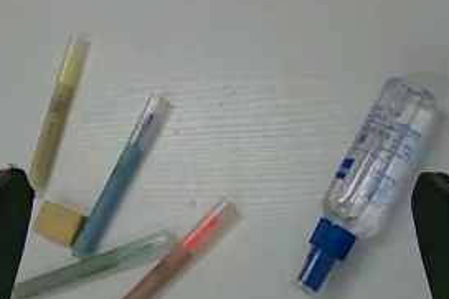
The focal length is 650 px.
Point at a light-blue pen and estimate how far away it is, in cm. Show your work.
Position in the image: (154, 113)
Opposite edges: (79, 257), (163, 98)
Span in the image = sqrt((163 - 79)^2 + (257 - 98)^2) = 180 px
Actual span: about 11.8 cm
Distance = focal length * actual span / span in the image = 650 * 11.8 / 180 = 42.6 cm
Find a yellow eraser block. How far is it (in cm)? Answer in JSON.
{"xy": [60, 225], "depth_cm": 42.8}
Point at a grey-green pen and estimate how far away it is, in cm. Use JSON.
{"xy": [151, 246], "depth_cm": 40.9}
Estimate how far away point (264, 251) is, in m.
0.387
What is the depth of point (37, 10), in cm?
51.2
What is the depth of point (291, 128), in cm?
40.8
